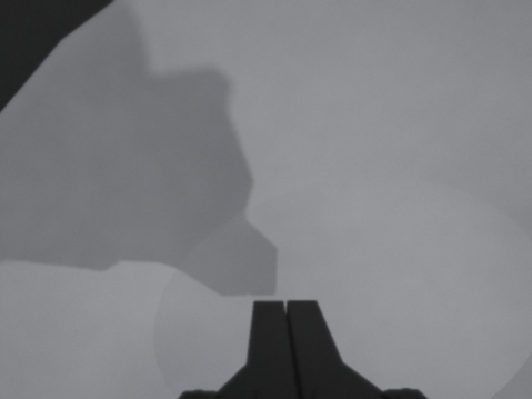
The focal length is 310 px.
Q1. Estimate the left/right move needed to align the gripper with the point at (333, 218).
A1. right by 1.4 cm

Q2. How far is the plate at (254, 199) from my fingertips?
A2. 3.9 cm

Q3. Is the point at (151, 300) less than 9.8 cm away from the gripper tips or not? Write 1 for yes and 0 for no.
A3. 1

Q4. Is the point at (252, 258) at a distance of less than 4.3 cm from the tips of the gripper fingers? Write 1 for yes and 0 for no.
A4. 1

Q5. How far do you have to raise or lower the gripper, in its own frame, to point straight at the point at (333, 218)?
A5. up by 3.0 cm

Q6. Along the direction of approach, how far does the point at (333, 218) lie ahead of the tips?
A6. 1.2 cm

